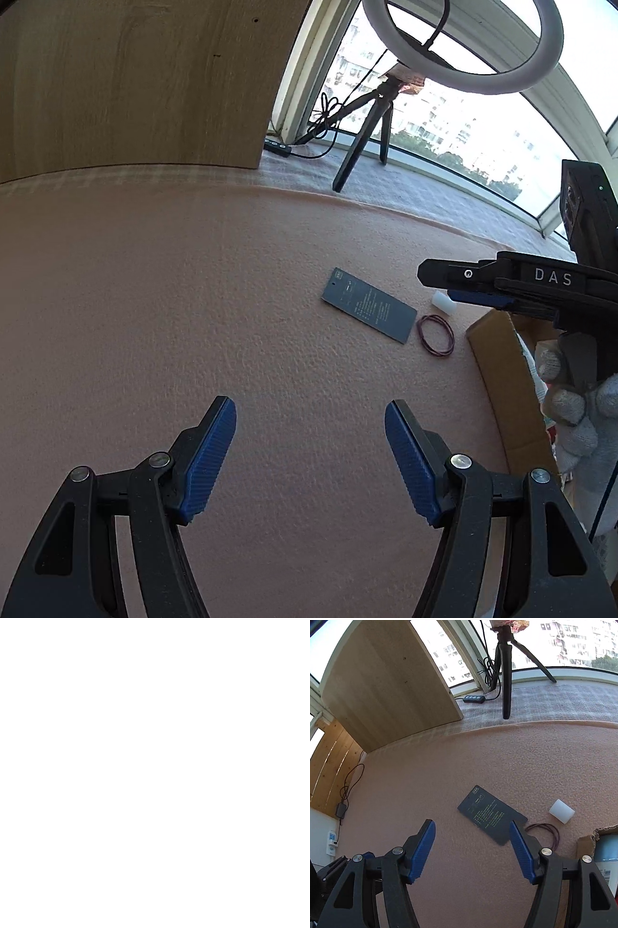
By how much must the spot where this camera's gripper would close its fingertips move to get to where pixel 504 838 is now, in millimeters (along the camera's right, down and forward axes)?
(44, 37, 46)

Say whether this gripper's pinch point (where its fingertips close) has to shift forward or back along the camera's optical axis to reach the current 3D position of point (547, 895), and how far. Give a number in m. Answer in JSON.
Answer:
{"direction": "back", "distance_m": 0.090}

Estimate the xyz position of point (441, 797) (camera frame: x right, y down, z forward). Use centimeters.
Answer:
(-4.0, 4.1, 25.5)

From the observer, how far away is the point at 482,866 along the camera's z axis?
16.7 cm

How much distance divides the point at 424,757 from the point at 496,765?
0.179 m

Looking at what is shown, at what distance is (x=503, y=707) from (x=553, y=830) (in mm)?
239

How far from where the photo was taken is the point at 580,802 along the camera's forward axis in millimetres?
143

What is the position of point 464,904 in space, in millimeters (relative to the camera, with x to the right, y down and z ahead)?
(-2, 182, 145)

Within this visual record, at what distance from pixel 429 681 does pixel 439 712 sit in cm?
8.7

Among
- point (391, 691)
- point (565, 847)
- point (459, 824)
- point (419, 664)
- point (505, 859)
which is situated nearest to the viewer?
point (565, 847)

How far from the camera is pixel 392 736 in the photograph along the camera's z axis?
45.7 centimetres

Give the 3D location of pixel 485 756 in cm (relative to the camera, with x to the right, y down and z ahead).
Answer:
(3.8, -3.0, 25.1)

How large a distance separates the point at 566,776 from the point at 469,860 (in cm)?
18.2

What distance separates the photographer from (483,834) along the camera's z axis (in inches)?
7.42

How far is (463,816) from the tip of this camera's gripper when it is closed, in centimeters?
9.3

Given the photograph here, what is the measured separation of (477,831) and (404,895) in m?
0.162

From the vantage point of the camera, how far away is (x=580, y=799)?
14.5cm

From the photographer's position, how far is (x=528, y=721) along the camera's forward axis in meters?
0.248

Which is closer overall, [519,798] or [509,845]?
[509,845]

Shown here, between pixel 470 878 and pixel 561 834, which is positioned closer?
pixel 561 834

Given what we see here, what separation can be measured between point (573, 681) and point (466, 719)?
31.4 centimetres

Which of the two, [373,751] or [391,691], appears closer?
[391,691]

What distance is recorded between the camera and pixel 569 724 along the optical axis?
0.657 feet

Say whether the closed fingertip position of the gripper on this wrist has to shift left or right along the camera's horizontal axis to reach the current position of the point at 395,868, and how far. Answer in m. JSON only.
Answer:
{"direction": "left", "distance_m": 0.044}

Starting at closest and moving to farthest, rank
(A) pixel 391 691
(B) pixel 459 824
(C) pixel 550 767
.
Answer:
(C) pixel 550 767, (B) pixel 459 824, (A) pixel 391 691

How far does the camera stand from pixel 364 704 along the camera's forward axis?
35.8 cm

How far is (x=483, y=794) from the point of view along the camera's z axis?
218 millimetres
